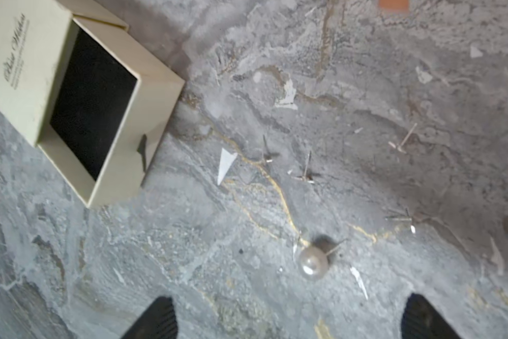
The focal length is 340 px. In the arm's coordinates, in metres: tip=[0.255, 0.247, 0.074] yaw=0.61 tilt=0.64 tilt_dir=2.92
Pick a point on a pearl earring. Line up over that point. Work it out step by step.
Pearl earring: pixel (313, 260)
Spot straight below the gripper: (357, 244)
Gap right in the image ≈ -0.017 m
Gap up in the image ≈ -0.007 m
Image right, in the arm's axes = (cos(yaw), sin(yaw)) = (cos(0.61), sin(0.61)) = (0.820, 0.573)
Image up, in the arm's axes = (-sin(yaw), cos(yaw)) = (-0.573, 0.820)
Move = gap right · image right + gap up · image up = -0.017 · (0.820, 0.573) + (-0.007) · (-0.573, 0.820) = (-0.010, -0.015) m
Goal = tip + move = (0.255, 0.247) + (-0.010, -0.015) = (0.245, 0.232) m
Distance to move = √((-0.010)² + (-0.015)²) = 0.018 m
Lined up already (within 0.02 m)? 0.018 < 0.02, so yes
